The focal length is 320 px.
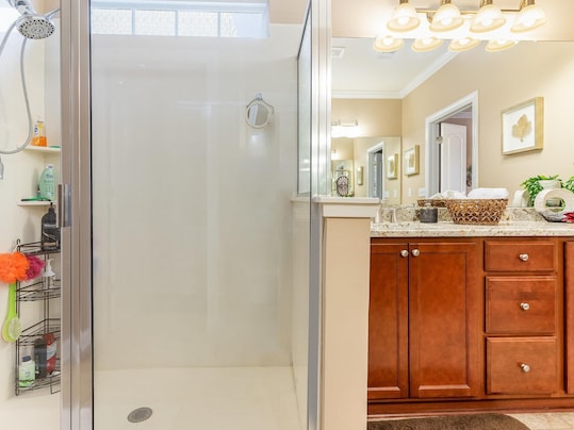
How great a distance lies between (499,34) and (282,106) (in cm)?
149

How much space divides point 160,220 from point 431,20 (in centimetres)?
204

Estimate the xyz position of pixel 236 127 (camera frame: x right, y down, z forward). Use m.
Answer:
(-0.28, -0.49, 1.79)

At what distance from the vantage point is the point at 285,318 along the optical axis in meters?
1.75

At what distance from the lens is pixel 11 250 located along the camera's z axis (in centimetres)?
156

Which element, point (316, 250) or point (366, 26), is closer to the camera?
point (316, 250)

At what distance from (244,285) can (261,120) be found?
94 cm

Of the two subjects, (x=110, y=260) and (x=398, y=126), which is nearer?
(x=110, y=260)

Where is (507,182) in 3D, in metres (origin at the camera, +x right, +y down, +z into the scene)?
(1.40, -0.21, 2.02)

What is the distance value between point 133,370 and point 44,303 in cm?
56

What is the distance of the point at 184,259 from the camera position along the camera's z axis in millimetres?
1825

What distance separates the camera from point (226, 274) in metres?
1.84

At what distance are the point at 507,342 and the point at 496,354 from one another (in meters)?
0.08

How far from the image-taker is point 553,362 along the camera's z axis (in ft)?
4.90

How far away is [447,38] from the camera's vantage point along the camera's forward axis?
198cm

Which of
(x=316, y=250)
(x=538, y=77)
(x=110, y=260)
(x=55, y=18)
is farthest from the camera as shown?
(x=538, y=77)

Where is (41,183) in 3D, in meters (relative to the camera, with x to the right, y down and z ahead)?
(-1.20, -0.15, 1.56)

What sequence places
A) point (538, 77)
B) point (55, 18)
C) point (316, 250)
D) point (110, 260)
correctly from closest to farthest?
point (316, 250) → point (55, 18) → point (110, 260) → point (538, 77)

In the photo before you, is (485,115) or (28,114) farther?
(485,115)

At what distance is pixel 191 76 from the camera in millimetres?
1772

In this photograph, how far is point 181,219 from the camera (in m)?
1.82

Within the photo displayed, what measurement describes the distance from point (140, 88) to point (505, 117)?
221cm

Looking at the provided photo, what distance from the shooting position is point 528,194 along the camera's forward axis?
6.62ft
